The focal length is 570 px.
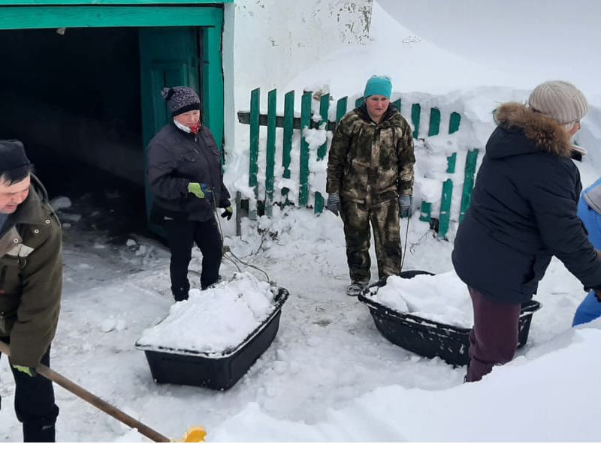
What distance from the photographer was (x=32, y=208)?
93.2 inches

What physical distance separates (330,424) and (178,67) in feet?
14.4

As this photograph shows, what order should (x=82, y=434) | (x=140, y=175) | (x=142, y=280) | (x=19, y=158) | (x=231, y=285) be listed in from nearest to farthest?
(x=19, y=158)
(x=82, y=434)
(x=231, y=285)
(x=142, y=280)
(x=140, y=175)

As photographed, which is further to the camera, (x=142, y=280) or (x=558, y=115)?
(x=142, y=280)

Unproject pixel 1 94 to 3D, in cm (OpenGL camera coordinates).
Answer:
(-507, 221, -970)

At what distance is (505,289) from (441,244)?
2856 millimetres

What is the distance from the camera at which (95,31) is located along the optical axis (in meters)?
9.24

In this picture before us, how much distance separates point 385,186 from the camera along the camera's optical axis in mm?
4629

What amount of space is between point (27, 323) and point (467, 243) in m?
2.09

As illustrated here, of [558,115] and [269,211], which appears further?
[269,211]

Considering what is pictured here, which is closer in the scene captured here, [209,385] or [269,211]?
[209,385]

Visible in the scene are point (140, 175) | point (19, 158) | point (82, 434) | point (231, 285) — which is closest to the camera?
point (19, 158)

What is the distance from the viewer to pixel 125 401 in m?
3.51

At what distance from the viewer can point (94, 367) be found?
3884mm

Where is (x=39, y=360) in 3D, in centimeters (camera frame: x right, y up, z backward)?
(-116, -60, -254)

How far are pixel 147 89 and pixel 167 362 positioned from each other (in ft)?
11.4

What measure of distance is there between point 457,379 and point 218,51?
384cm

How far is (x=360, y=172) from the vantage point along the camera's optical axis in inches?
181

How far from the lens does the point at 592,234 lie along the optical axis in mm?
3543

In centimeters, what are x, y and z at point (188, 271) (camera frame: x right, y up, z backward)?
(-106, -45, -541)

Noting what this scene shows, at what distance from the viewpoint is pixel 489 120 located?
5342 millimetres

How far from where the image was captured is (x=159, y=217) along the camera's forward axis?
166 inches

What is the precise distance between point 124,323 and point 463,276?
2.75 meters
